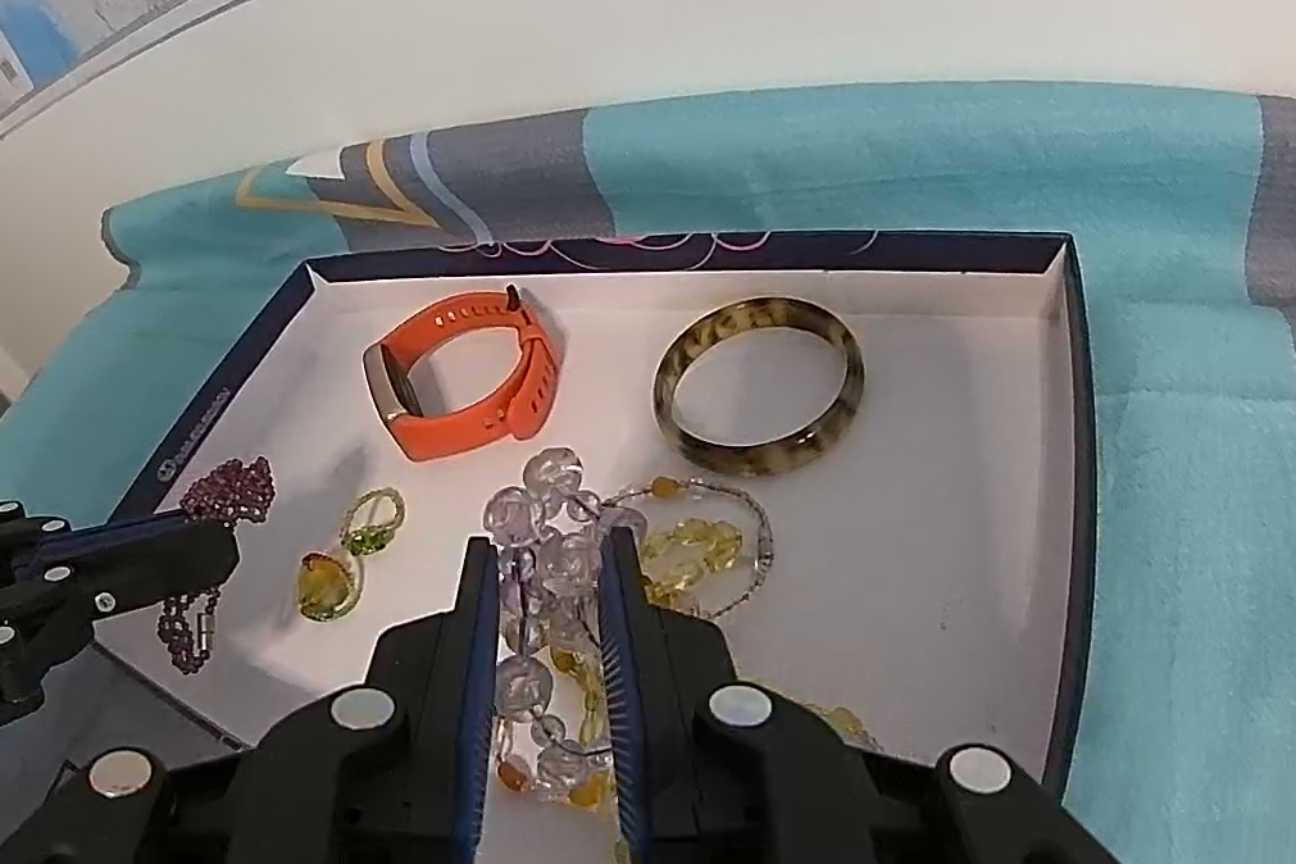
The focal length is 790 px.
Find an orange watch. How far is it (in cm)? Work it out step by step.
Pixel: (519, 409)
Endpoints: (371, 392), (554, 353)
Span in pixels = √((554 - 371)² + (392 - 353)²) = 187 px
Physical span ≈ 6.1 cm
Distance from the camera = focal length × physical span / span in pixels = 790 × 6.1 / 187 = 25.8 cm
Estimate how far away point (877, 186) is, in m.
0.25
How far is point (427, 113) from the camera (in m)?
0.35
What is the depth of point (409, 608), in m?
0.22
